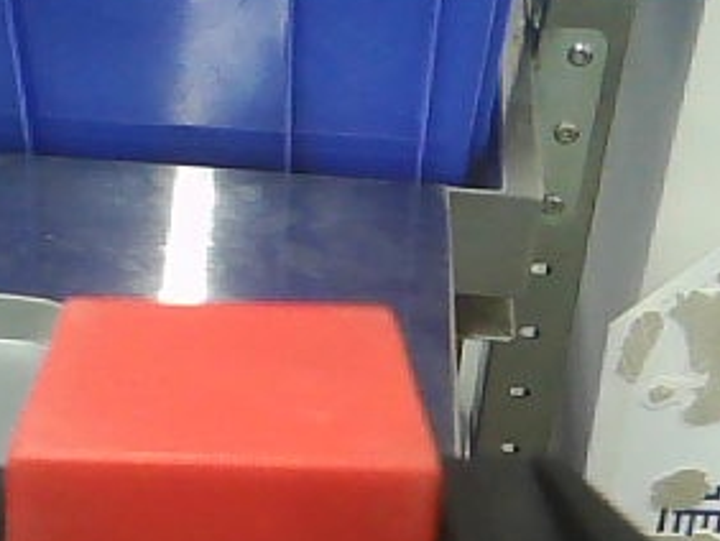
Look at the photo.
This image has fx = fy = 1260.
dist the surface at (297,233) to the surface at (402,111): 8.0 centimeters.
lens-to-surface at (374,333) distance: 11.8 centimeters.
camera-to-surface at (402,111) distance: 59.7 centimeters.
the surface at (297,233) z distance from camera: 57.1 centimeters.
